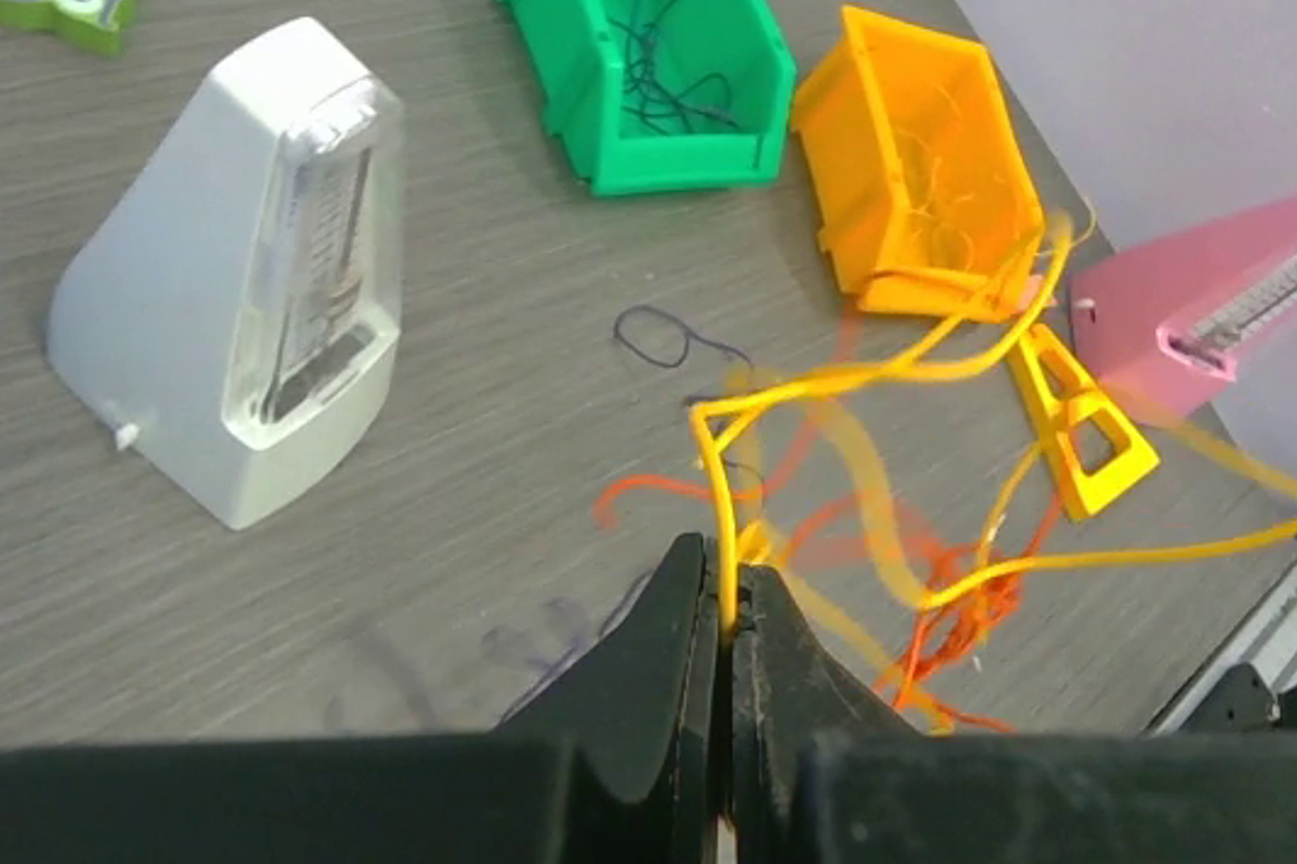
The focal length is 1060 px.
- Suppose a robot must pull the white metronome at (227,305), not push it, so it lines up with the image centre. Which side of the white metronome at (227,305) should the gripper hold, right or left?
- Right
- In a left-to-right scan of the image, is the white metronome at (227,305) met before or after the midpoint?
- Before
